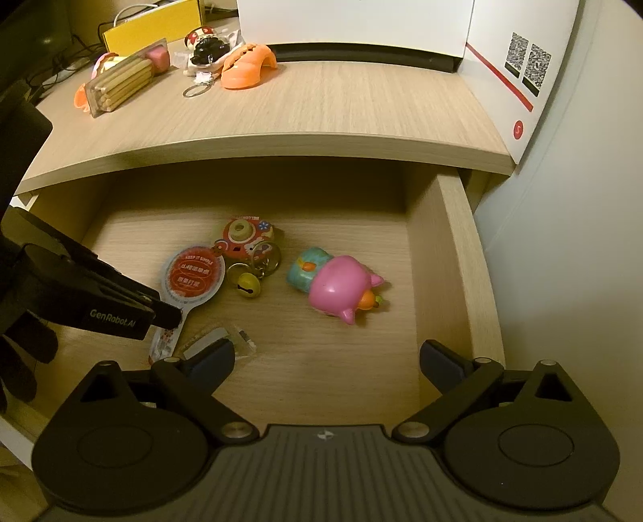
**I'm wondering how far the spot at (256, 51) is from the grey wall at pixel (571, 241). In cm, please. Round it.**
25 cm.

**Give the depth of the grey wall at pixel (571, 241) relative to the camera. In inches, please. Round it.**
4 in.

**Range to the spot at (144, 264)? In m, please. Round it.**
0.27 m.

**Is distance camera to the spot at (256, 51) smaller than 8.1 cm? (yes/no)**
No.

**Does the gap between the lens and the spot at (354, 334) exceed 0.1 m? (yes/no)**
Yes.

